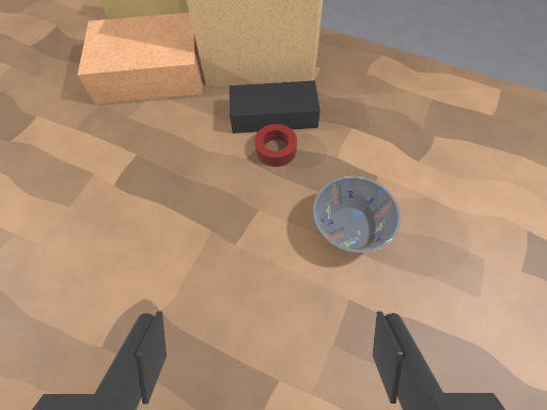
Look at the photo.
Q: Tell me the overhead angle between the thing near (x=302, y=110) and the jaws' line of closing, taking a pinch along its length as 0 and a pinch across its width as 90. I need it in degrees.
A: 4
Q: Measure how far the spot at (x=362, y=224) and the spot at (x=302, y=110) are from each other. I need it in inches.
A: 6.2
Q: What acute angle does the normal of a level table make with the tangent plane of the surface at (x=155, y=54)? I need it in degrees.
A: 90
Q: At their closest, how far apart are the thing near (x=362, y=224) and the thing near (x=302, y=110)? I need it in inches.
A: 4.1
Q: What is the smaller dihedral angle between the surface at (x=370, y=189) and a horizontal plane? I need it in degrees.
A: 67
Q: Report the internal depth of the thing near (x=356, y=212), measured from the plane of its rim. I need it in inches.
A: 1.4
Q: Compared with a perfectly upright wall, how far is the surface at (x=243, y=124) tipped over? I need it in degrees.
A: 0
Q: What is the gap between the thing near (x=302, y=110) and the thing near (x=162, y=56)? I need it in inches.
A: 1.8
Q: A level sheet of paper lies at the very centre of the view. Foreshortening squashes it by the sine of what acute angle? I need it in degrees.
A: 61
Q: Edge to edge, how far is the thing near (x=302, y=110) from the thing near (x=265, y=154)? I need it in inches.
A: 0.2
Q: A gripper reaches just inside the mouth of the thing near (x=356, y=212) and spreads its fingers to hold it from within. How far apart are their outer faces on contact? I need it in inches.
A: 3.3
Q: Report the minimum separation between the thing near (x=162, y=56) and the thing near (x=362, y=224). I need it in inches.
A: 9.2
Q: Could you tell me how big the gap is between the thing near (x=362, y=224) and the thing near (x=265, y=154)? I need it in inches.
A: 2.8
